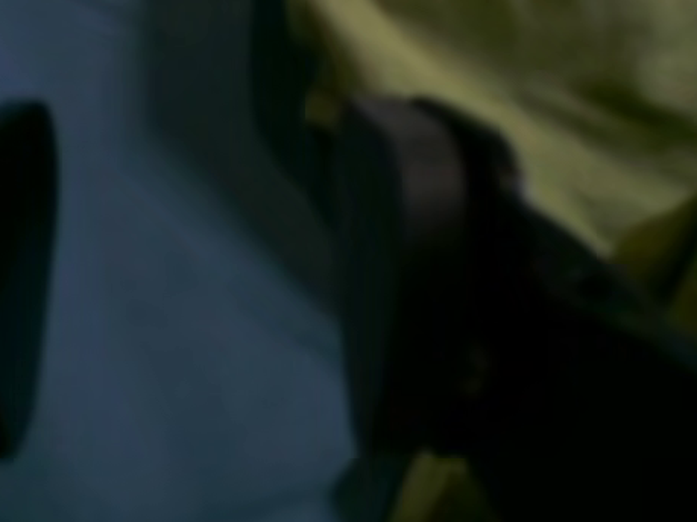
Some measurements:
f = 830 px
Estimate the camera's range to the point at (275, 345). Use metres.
0.230
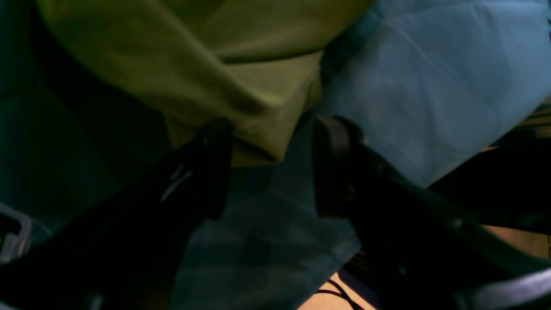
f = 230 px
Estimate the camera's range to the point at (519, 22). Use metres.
0.317
